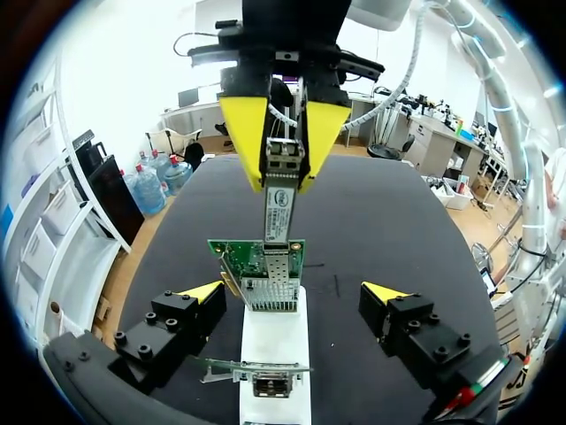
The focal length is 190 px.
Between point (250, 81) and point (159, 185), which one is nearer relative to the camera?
point (250, 81)

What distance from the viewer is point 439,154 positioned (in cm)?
135.6

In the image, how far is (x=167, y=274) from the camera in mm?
248

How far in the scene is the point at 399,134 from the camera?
1.79 metres

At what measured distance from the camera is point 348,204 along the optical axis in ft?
1.22

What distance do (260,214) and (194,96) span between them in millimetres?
2538

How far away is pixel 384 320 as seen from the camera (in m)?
0.07

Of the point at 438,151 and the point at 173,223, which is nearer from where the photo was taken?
the point at 173,223

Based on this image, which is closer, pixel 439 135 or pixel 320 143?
pixel 320 143

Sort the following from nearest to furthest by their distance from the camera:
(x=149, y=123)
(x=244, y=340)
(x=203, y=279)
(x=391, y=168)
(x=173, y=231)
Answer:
1. (x=244, y=340)
2. (x=203, y=279)
3. (x=173, y=231)
4. (x=391, y=168)
5. (x=149, y=123)

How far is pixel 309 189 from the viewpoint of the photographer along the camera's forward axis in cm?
40.9

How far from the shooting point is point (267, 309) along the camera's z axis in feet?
0.65

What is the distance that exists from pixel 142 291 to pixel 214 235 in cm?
17.2

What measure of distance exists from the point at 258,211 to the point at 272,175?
27.2 cm

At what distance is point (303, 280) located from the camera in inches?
10.06

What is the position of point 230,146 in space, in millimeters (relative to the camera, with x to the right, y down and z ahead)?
(-877, -999, 2429)

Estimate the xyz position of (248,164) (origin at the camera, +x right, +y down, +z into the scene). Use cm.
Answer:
(-2.3, -2.8, 9.4)

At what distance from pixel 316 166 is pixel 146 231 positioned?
176.1 cm

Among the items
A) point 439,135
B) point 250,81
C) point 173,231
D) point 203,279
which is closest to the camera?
point 250,81

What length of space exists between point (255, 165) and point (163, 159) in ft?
6.34

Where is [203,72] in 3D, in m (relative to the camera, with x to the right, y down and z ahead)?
(-1.349, -2.212, 1.973)

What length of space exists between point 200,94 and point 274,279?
3.18 metres

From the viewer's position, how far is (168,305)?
2.42 inches
